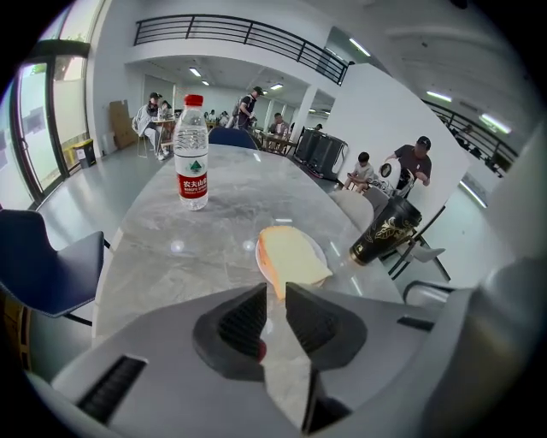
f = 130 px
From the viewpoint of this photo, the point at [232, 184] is 396 mm away.
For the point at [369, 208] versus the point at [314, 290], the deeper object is the point at [369, 208].
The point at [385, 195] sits 833 mm from the camera.
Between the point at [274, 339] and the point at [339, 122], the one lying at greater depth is the point at [339, 122].
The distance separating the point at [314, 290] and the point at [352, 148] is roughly 3592 mm.
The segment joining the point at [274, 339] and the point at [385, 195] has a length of 1181 mm.
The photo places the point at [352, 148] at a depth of 2607 mm.
